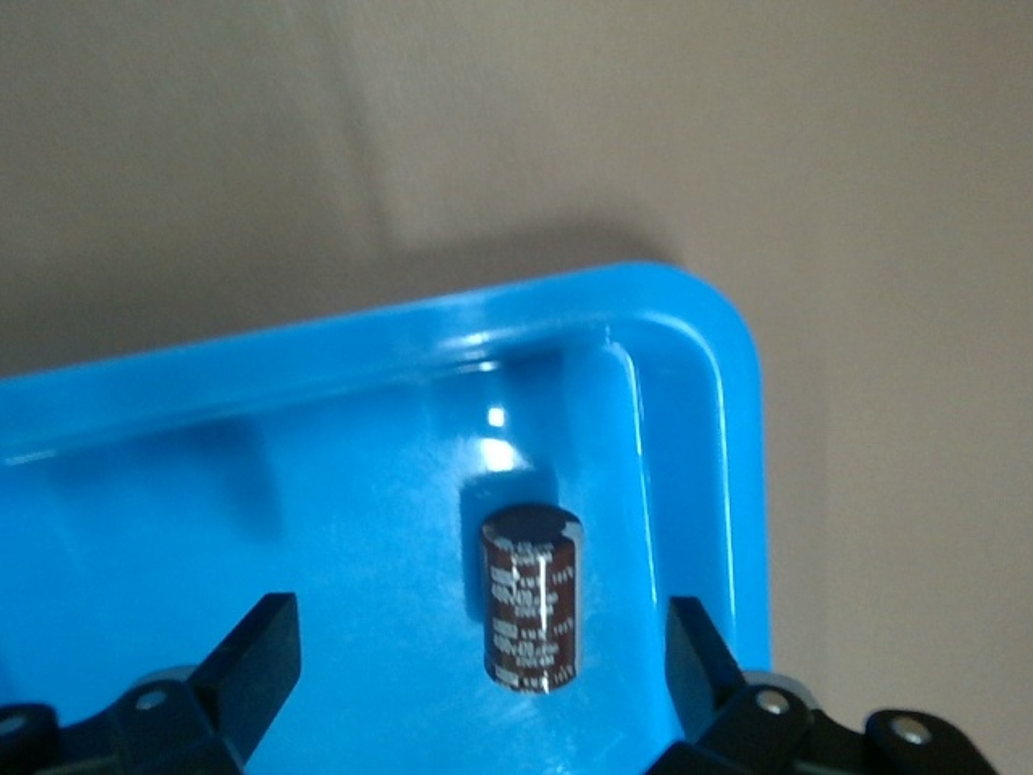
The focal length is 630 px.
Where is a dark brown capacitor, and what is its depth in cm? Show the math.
Location: (533, 603)
Edge pixels: (531, 504), (531, 691)
Size in pixels = 691 - 504 = 187 px
Physical size ≈ 5.2 cm
Depth = focal length × physical size / size in pixels = 630 × 5.2 / 187 = 17.5 cm
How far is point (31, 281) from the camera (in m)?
0.15
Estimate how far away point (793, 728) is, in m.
0.10
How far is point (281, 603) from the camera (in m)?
0.14
